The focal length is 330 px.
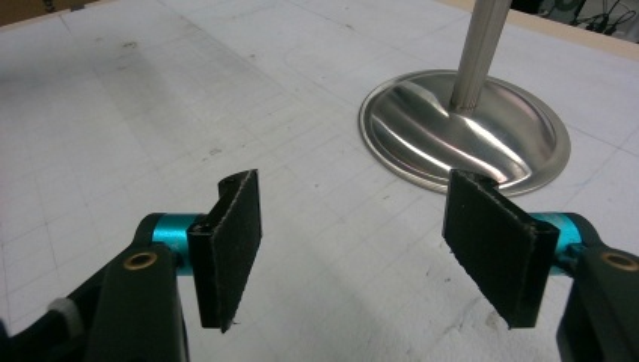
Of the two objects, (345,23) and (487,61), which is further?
(345,23)

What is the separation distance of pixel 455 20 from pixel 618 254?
0.375 meters

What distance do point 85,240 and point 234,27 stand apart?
0.973ft

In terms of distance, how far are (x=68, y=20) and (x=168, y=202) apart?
1.326 ft

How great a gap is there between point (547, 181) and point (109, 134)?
318 millimetres

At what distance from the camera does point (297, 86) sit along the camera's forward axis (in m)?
0.294

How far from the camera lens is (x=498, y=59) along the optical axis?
0.990ft

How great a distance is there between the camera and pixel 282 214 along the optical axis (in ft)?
0.652

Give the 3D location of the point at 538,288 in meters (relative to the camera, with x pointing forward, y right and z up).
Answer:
(0.069, 0.047, -0.023)

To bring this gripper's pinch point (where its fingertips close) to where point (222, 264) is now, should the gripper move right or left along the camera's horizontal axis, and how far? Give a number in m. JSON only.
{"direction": "left", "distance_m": 0.030}

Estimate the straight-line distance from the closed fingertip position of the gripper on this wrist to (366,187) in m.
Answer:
0.099

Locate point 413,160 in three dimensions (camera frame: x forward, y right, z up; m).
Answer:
(0.216, 0.062, 0.013)

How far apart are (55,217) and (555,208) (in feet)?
1.008

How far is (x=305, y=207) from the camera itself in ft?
0.660

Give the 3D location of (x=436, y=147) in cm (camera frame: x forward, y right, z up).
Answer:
(22.1, 7.9, 2.3)

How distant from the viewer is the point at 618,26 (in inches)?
52.59

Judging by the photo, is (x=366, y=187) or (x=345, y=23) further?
(x=345, y=23)

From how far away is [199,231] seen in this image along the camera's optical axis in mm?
68

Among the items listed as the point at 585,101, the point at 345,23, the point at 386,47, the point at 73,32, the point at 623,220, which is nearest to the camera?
the point at 623,220

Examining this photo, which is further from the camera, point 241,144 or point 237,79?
point 237,79

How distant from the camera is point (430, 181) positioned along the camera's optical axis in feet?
0.669

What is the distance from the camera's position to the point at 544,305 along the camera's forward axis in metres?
0.151

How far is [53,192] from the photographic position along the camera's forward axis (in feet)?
0.733

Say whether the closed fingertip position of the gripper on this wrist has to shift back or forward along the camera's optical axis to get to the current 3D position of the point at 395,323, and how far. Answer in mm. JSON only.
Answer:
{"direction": "forward", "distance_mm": 39}

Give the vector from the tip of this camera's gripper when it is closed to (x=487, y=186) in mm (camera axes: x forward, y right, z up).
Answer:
(-27, 35, 5)

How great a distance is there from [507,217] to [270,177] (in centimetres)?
16.5

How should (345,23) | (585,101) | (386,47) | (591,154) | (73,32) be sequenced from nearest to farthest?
(591,154)
(585,101)
(386,47)
(345,23)
(73,32)
